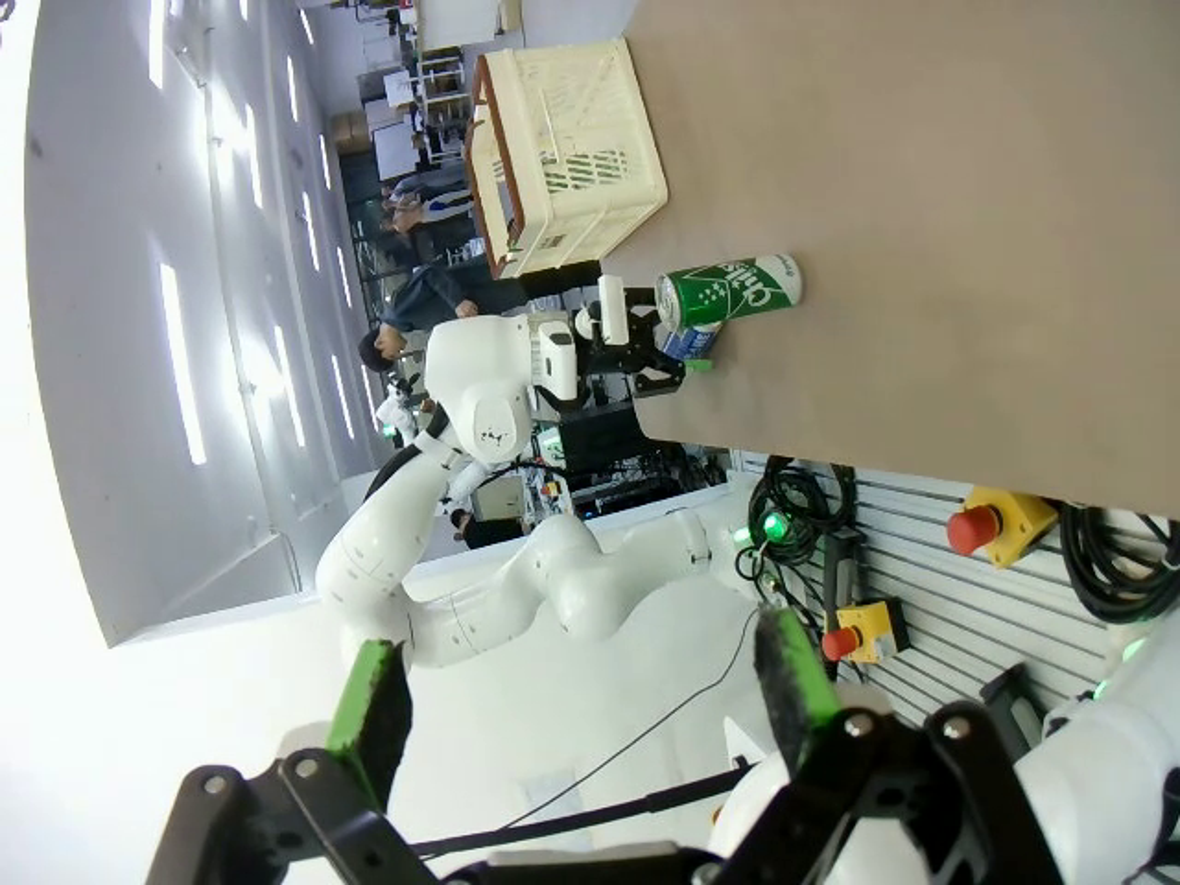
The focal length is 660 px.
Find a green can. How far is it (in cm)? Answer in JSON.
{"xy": [714, 294], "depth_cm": 57.8}
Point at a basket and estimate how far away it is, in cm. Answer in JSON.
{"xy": [563, 166], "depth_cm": 78.5}
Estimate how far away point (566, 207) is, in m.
0.793
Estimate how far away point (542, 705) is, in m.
1.866
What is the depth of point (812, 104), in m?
0.485
